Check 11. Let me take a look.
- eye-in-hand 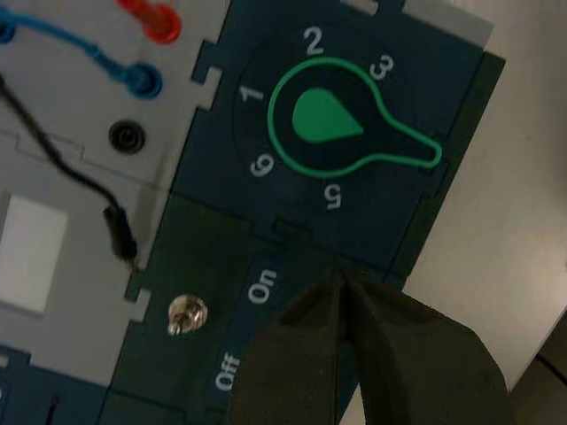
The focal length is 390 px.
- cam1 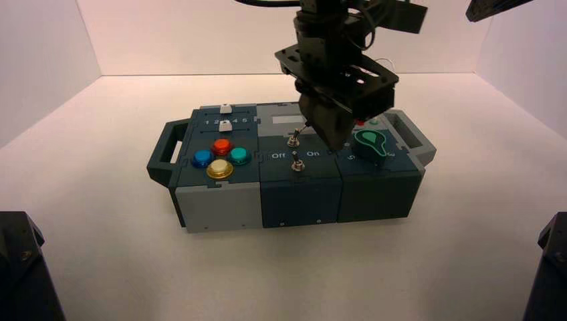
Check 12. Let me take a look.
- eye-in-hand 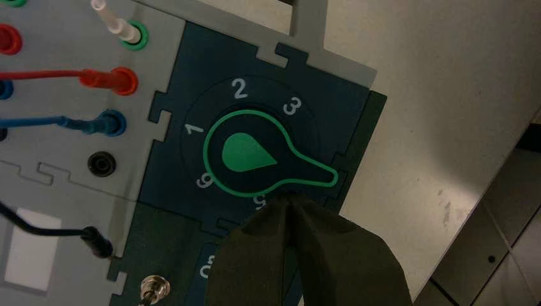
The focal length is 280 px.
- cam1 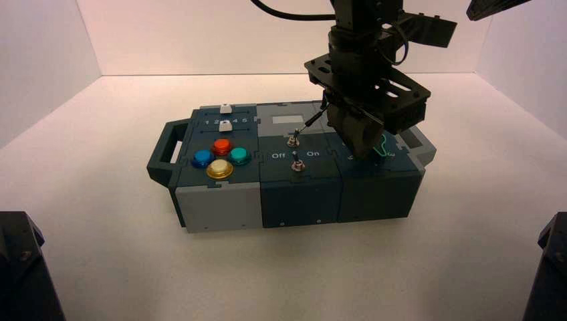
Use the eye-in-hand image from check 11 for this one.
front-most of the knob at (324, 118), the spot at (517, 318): knob at (324, 118)
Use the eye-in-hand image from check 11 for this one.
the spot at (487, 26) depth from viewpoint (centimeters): 14.5
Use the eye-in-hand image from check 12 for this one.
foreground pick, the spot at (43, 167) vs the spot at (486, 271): spot at (43, 167)
